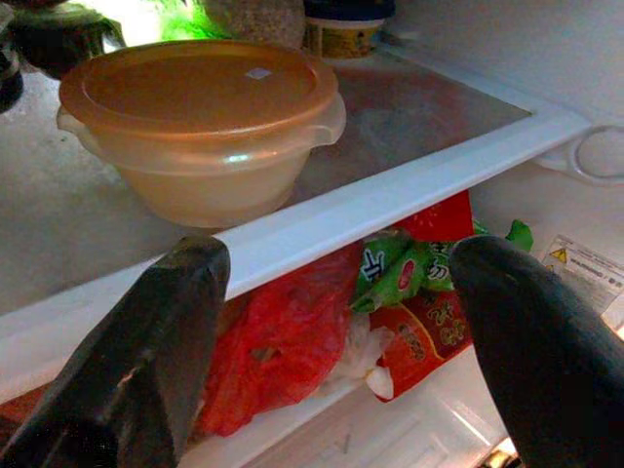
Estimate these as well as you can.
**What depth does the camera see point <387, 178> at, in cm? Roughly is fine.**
22cm.

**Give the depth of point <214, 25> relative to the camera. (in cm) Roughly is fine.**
35cm.

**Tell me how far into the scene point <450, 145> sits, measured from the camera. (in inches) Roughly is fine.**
11in.

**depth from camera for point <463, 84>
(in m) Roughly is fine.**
0.36m.

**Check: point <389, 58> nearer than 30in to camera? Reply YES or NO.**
YES.

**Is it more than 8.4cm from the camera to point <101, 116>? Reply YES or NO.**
YES.

